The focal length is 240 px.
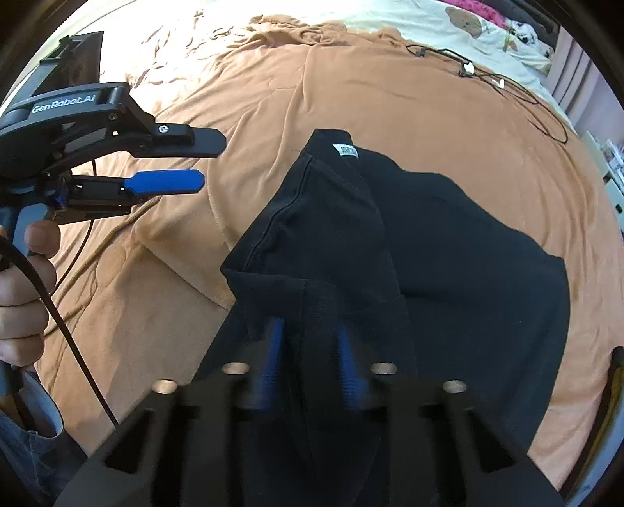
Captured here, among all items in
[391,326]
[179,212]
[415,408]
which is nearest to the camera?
[415,408]

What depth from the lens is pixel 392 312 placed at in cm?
14.7

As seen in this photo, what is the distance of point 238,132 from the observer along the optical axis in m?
0.288

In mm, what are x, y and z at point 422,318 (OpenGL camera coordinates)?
(79, -36, -159)

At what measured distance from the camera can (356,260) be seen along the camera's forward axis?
6.28 inches

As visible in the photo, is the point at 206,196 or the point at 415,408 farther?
the point at 206,196

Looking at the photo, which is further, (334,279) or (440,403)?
(334,279)

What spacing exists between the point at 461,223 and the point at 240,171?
0.228 meters

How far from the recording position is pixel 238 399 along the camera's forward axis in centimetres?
6.8

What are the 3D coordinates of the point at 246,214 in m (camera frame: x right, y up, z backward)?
(-0.061, 0.050, -0.236)

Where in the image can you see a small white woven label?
[346,150]

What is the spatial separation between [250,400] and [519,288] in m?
0.211

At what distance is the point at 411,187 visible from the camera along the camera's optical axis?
0.624 ft

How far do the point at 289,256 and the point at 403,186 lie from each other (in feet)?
0.367

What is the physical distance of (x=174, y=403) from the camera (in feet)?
0.199

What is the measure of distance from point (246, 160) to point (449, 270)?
23.7 cm

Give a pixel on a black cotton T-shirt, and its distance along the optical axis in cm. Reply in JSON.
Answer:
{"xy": [460, 254], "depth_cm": 16.7}

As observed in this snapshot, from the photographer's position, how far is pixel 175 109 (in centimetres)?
36.5

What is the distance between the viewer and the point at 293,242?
165 mm
